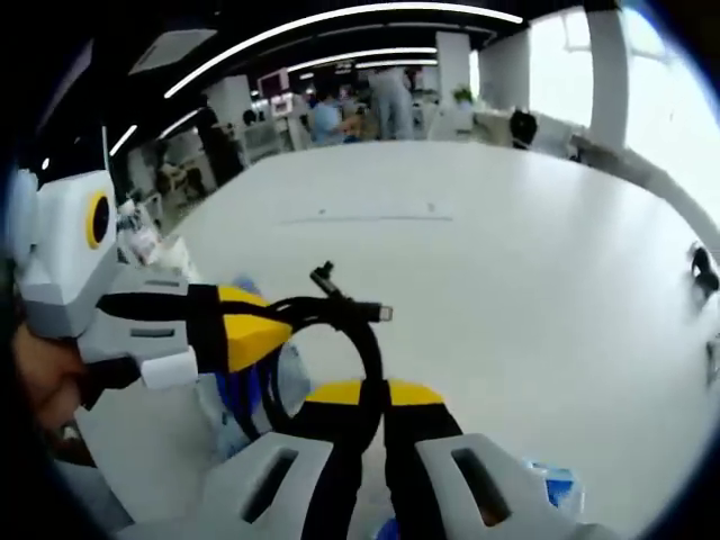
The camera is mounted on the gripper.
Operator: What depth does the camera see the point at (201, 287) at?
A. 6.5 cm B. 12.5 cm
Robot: B.
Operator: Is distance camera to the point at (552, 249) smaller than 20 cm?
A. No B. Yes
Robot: A.
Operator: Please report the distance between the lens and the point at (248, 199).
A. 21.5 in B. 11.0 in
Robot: A.
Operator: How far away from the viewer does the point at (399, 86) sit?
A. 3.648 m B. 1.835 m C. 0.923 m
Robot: B.
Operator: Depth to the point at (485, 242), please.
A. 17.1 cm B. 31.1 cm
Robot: B.
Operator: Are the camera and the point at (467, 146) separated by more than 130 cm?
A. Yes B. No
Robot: B.
